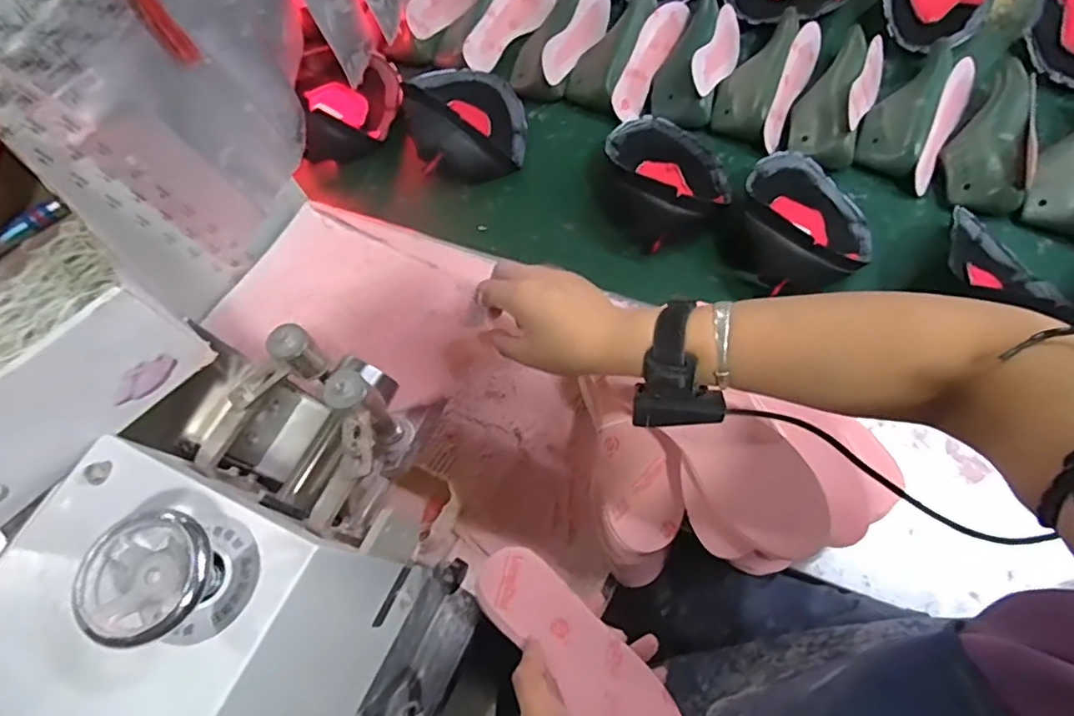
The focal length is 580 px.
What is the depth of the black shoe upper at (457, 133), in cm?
80.4
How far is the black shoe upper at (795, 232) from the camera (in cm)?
71.5
